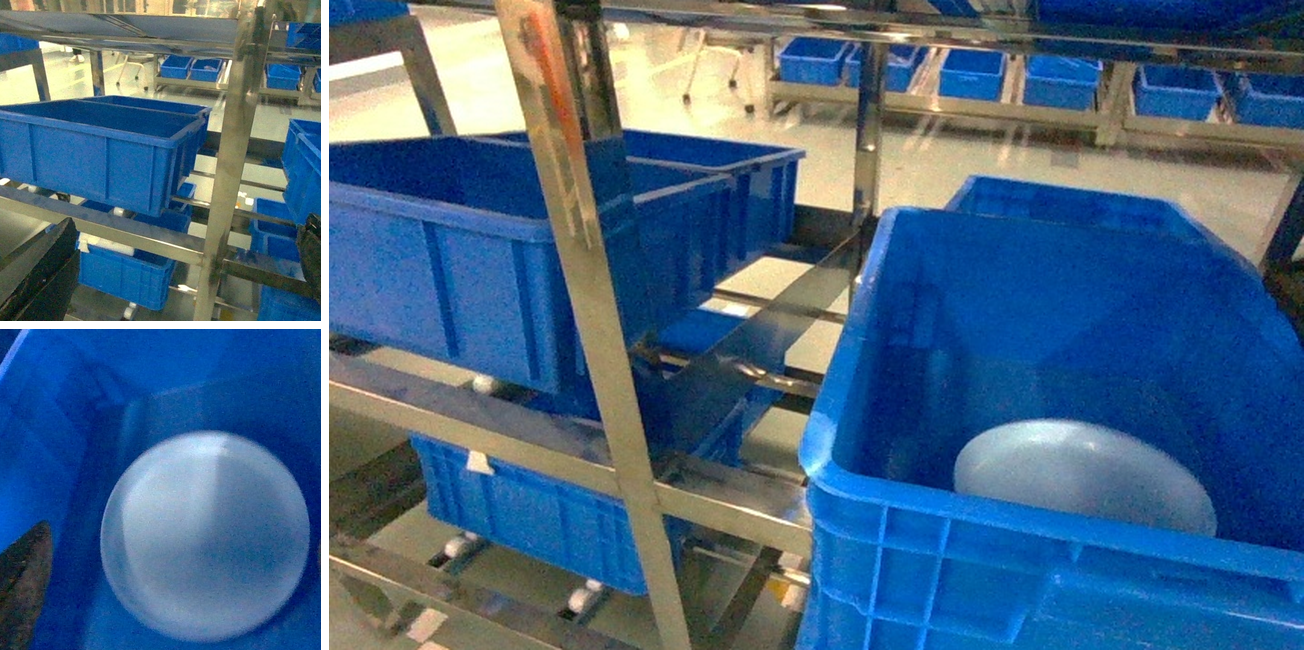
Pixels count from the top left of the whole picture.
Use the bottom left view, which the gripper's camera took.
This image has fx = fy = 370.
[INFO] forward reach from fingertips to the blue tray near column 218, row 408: 14 inches
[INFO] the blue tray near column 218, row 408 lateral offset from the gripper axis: right by 3 inches
